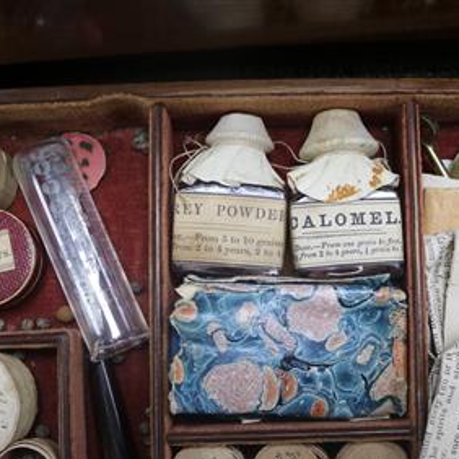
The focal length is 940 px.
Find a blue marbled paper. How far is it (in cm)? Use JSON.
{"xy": [288, 349], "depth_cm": 29.2}
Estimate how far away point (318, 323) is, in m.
0.292
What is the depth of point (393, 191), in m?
0.299
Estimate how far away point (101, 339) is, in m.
0.306
